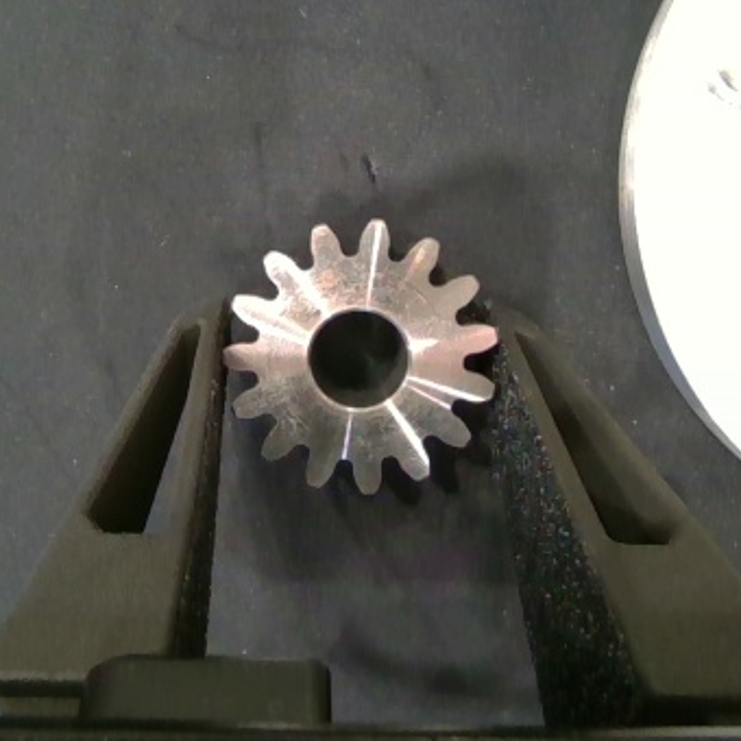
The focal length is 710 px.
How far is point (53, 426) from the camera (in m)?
0.137
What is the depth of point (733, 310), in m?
0.120
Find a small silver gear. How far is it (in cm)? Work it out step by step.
Position in the image: (351, 399)
Edges: (354, 473), (366, 229)
Span in pixels = sqrt((366 - 354)^2 + (473 - 229)^2) = 244 px
Real span: about 4.0 cm
Depth = focal length * real span / span in pixels = 710 * 4.0 / 244 = 11.6 cm
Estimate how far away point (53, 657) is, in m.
0.065
